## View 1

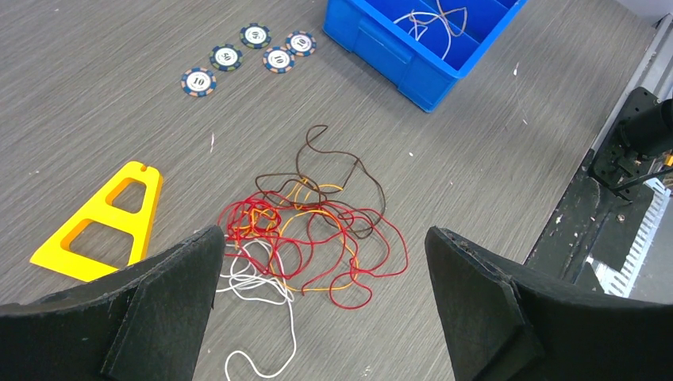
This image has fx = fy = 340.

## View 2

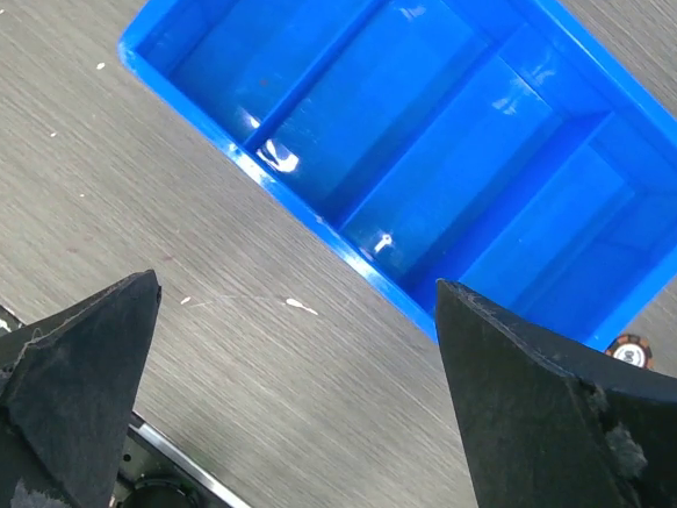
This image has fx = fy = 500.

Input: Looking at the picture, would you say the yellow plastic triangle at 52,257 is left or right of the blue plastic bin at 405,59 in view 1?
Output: left
